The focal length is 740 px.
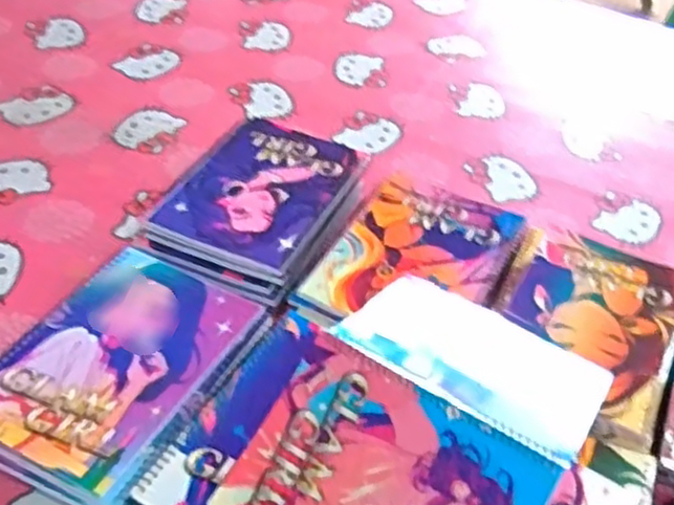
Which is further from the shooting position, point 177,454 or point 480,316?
point 480,316

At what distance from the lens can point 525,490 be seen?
48.3cm

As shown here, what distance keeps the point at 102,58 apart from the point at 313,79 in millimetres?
278

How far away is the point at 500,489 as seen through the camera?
0.485 meters

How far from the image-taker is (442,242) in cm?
70.8

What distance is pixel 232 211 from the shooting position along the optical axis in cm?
73.4

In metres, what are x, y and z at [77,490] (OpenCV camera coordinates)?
(-0.181, 0.168, 0.539)

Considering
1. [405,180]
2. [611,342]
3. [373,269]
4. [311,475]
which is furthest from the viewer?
[405,180]

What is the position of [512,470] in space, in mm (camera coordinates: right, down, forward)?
(119, 147, 489)

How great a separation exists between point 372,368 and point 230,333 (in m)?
0.149

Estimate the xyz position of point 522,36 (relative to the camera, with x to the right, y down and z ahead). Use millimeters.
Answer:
(282, -326, 1095)

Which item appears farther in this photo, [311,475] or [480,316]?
[480,316]

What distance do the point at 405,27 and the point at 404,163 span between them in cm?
32.5

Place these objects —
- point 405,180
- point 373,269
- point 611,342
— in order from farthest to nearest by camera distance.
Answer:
1. point 405,180
2. point 373,269
3. point 611,342

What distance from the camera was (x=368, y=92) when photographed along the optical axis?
3.178 feet

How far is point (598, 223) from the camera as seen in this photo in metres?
0.793

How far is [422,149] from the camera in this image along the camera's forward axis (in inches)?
34.67

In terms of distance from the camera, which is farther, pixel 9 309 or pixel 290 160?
pixel 290 160

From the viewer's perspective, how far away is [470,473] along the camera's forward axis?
1.619 feet

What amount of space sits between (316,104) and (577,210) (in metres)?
0.354

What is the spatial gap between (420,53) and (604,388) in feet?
1.987

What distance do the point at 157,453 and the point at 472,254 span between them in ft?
1.089

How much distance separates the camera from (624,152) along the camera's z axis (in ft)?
2.912
